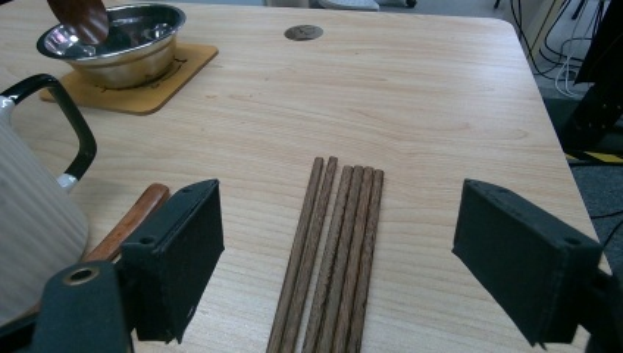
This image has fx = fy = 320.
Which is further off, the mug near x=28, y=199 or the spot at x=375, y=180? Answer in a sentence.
I'd go with the spot at x=375, y=180.
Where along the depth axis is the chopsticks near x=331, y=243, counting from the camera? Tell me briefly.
About 7.1 in from the camera.
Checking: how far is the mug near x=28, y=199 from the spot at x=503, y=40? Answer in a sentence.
It comes to 17.5 in.
